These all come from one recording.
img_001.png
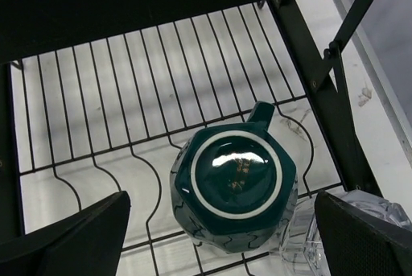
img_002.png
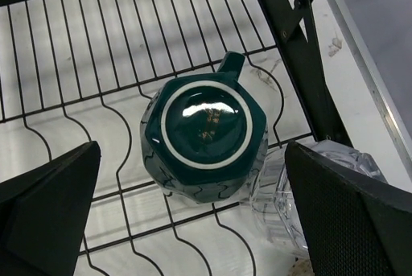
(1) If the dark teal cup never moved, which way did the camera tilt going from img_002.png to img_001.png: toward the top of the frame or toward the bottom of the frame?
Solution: Toward the top of the frame
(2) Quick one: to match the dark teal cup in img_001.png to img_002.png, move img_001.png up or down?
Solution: Up
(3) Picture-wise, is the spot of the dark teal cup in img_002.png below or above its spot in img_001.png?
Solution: Above
